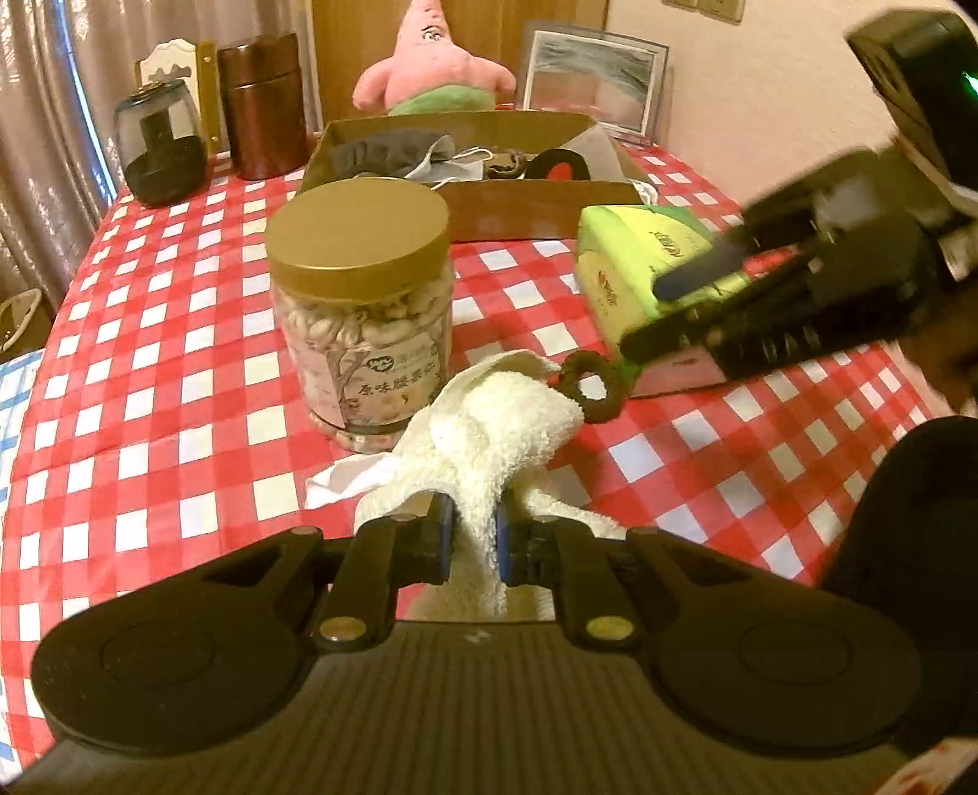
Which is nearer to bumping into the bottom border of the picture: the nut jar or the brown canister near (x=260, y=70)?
the nut jar
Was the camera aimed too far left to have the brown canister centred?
no
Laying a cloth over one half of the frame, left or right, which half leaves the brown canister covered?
left
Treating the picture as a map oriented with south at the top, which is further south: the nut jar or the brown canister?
the brown canister
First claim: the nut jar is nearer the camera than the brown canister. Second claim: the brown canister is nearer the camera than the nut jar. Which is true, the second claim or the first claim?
the first claim
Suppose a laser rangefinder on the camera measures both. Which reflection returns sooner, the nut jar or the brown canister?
the nut jar
